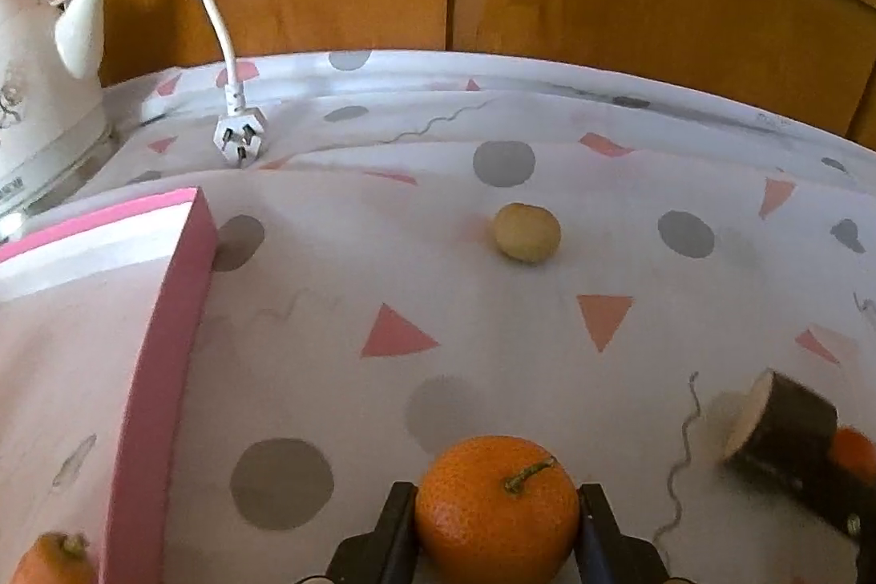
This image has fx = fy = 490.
The pink-rimmed tray at pixel (159, 401) is fixed in place; which horizontal direction should the small tan round fruit at pixel (527, 234) be shifted to reach it? left
In image coordinates, must the pink-rimmed tray at pixel (159, 401) move up or down to reach the small tan round fruit at pixel (527, 234)? up
With the gripper camera view in mind, would the small tan round fruit at pixel (527, 234) be narrower than 1.4 cm? no
To reach where the pink-rimmed tray at pixel (159, 401) sits, must the small tan round fruit at pixel (527, 234) move closer to the camera or farther from the camera? closer
